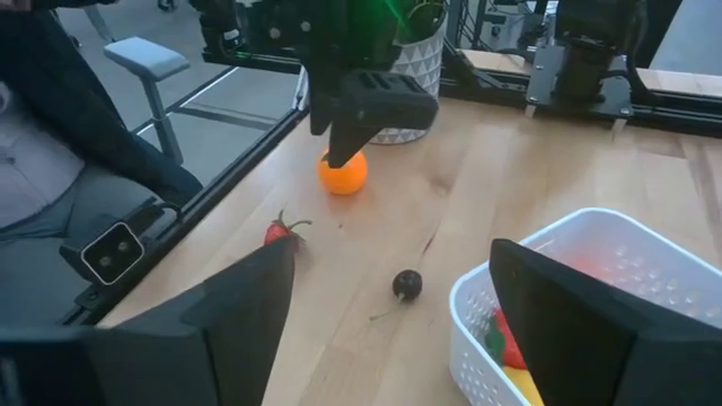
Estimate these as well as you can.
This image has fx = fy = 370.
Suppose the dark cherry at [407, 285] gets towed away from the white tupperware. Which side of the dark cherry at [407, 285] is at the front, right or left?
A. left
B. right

A

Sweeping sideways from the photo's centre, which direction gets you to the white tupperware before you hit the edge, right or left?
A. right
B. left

A

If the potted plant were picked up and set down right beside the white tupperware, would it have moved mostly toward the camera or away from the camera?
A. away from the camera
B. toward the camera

B

